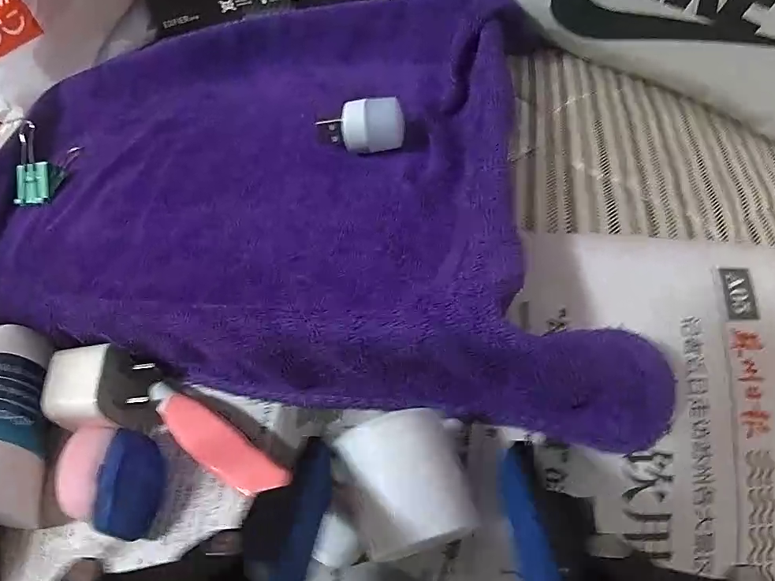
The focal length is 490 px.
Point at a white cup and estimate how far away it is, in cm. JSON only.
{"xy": [414, 502], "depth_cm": 10.4}
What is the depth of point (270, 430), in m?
0.145
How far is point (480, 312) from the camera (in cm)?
10.8
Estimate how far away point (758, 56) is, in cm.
15.4
